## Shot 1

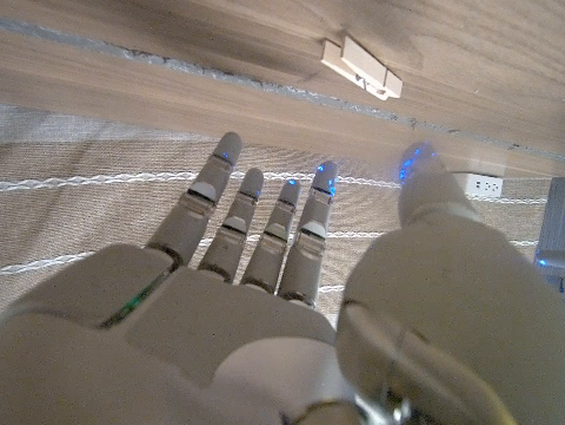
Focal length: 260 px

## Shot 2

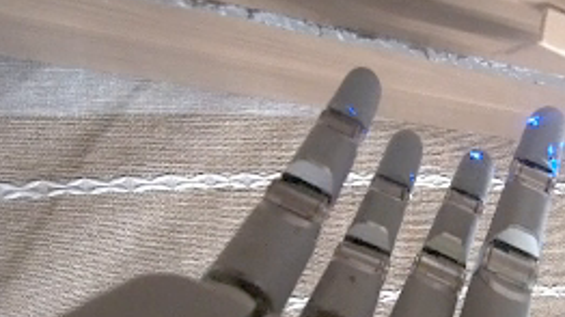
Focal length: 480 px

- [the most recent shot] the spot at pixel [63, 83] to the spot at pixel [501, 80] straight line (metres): 0.356
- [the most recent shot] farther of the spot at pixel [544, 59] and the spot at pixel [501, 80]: spot at pixel [501, 80]
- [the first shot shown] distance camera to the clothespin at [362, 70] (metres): 0.147
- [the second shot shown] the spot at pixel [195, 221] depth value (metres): 0.467
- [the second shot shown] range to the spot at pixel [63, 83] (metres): 0.465
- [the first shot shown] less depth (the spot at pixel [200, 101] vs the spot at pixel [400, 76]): spot at pixel [400, 76]
